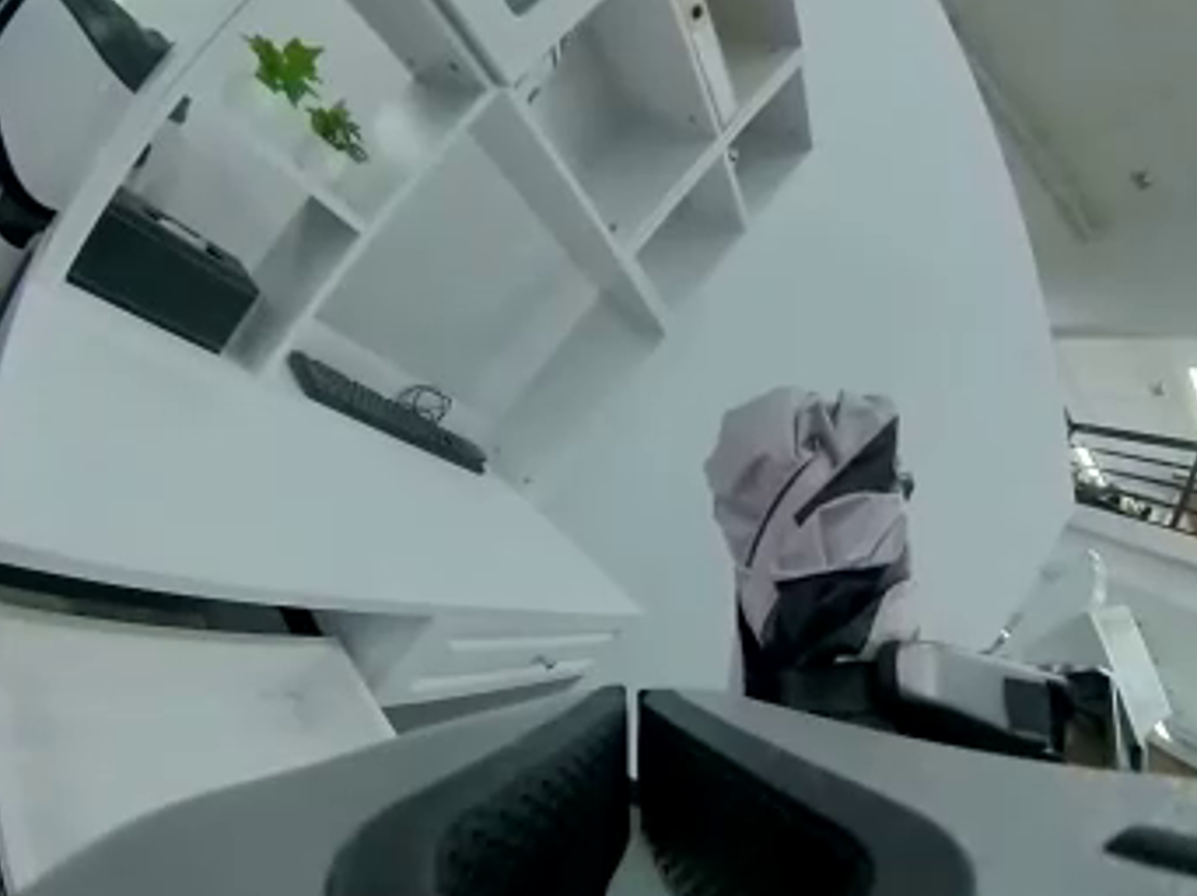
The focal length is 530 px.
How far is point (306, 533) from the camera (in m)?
0.420
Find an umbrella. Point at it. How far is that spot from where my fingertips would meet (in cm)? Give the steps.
Where the fingertips would meet: at (653, 679), depth ≈ 11.0 cm
Umbrella: at (810, 533), depth ≈ 18.5 cm
Forward = object depth - fingertip depth = 18.5 - 11.0 = 7.5 cm
Right of the fingertips ≈ 6.2 cm
Down from the fingertips ≈ -1.8 cm
Straight-line distance = √(forward² + right² + down²) = √(7.5² + 6.2² + (-1.8)²) = 9.9 cm
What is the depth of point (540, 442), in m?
1.195
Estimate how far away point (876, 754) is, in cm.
7.1
